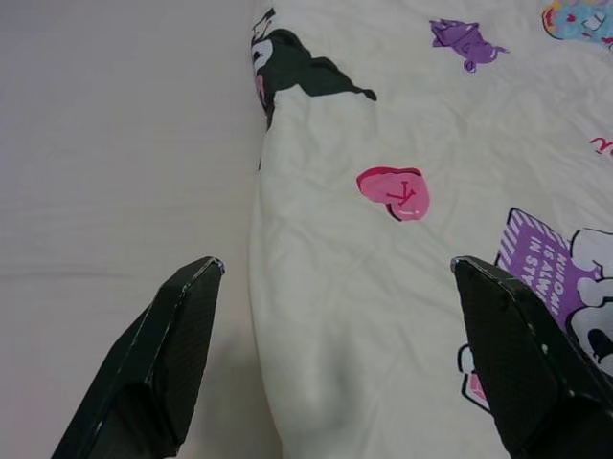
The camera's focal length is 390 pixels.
[request] Grasp planning: width of the pink heart?
[reply] Width-wise, the pink heart comes in at 6.5 cm.
